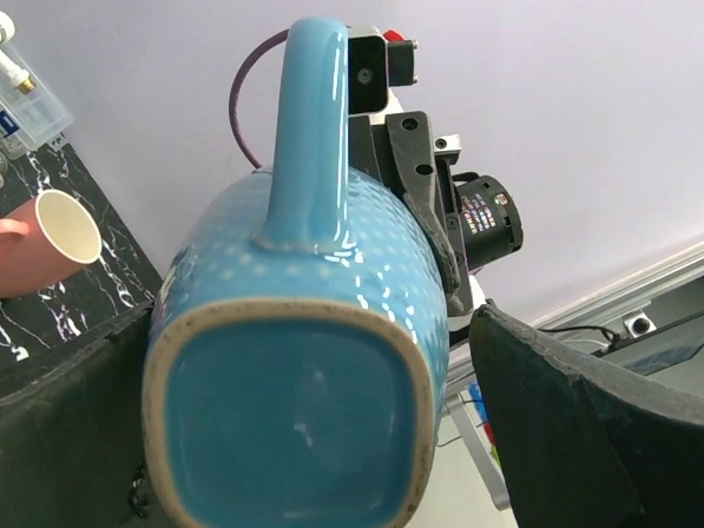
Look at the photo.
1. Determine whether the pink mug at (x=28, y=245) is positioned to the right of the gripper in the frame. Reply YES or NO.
NO
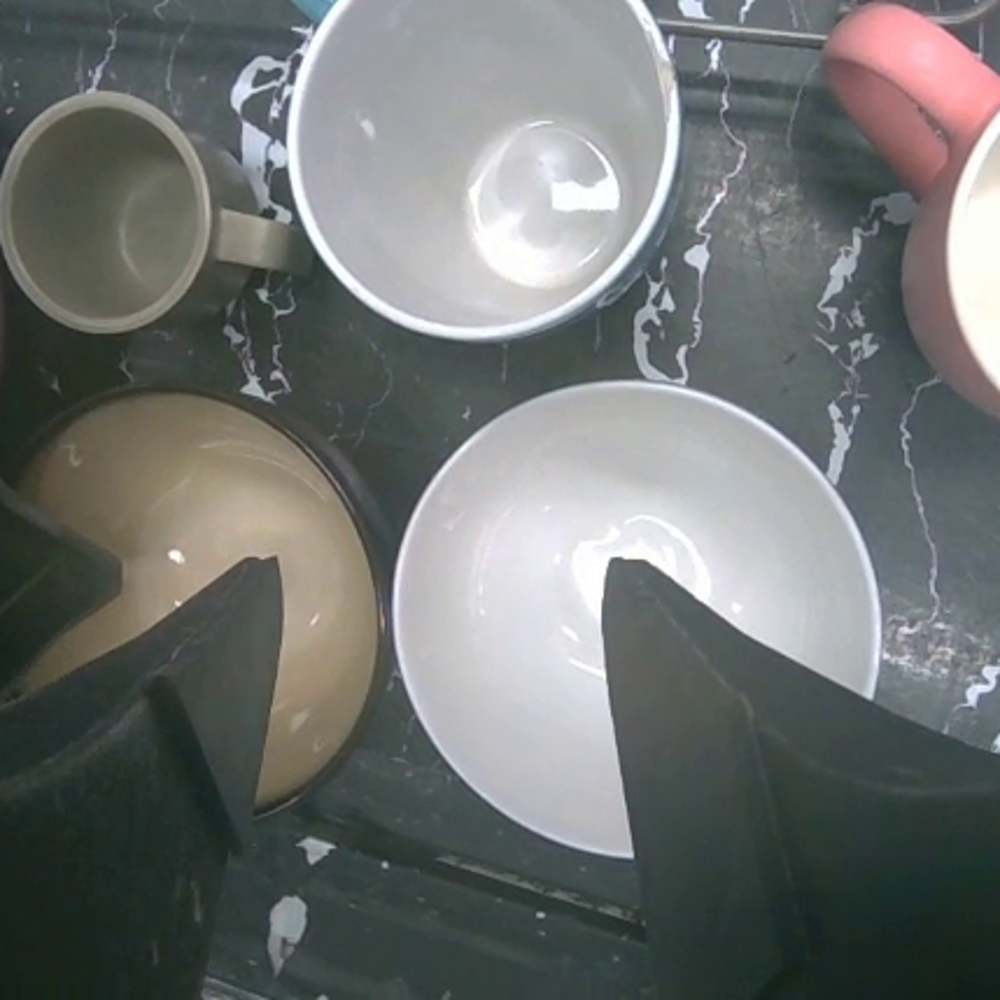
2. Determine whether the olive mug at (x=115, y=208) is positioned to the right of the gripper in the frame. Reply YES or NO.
NO
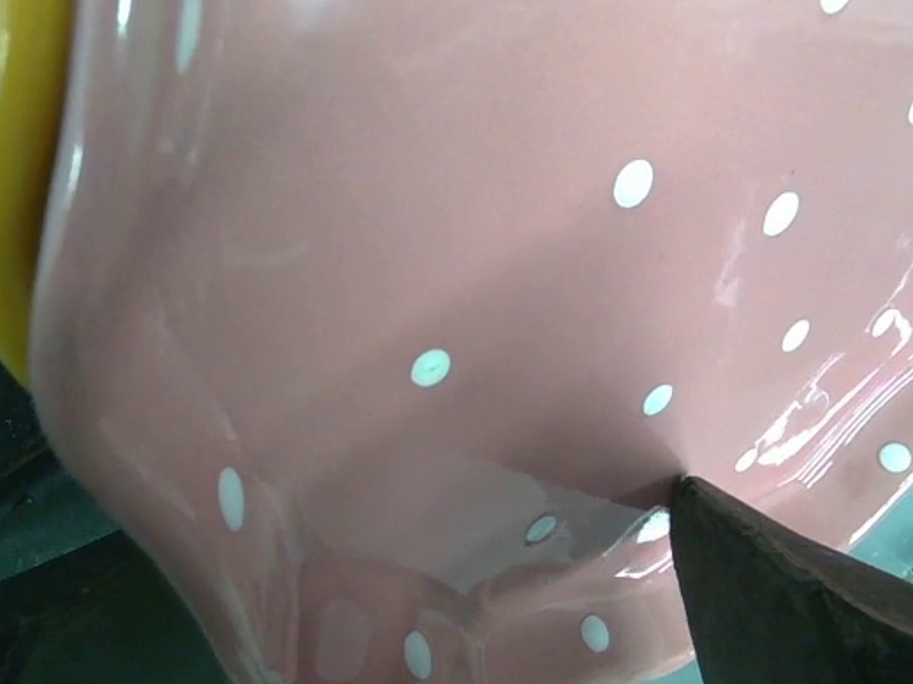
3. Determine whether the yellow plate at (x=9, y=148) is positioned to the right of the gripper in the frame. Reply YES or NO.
NO
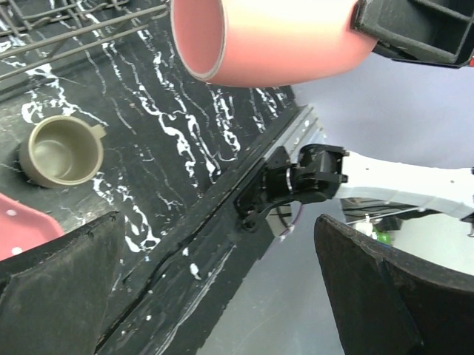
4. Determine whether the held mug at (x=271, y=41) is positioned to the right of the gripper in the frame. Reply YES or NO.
YES
